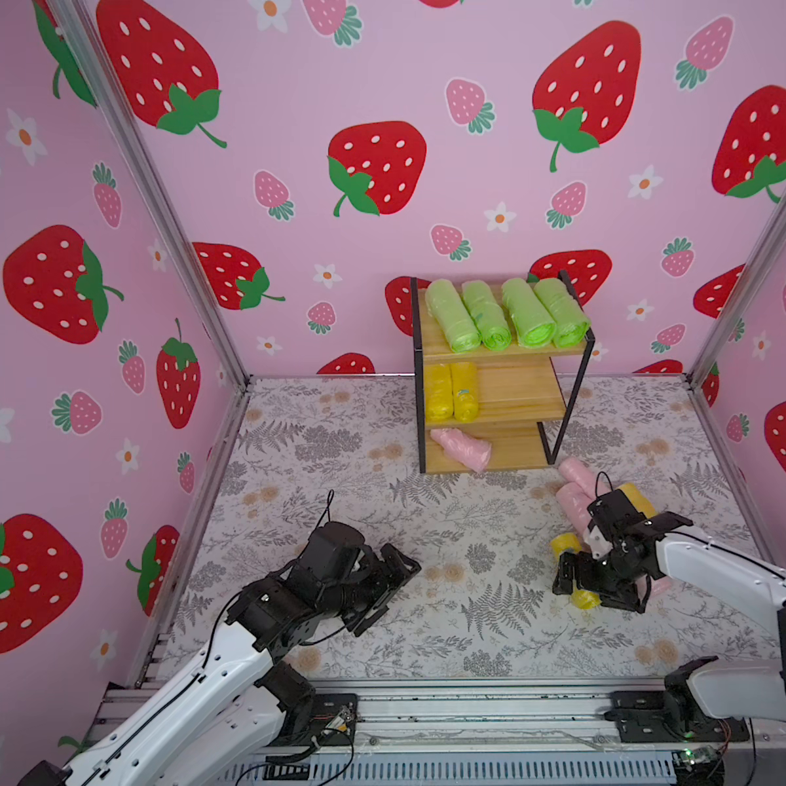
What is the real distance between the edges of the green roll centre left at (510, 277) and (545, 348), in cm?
15.4
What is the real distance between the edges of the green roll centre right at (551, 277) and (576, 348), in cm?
15.0
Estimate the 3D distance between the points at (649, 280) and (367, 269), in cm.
63.0
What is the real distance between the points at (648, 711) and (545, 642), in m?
0.18
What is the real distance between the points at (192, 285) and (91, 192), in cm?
27.1
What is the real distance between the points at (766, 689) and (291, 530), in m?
0.80
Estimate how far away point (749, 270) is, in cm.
102.2
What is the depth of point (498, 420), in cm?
92.6
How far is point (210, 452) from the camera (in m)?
1.13
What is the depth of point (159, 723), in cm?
44.8
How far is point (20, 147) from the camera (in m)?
0.63
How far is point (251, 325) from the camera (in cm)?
111.9
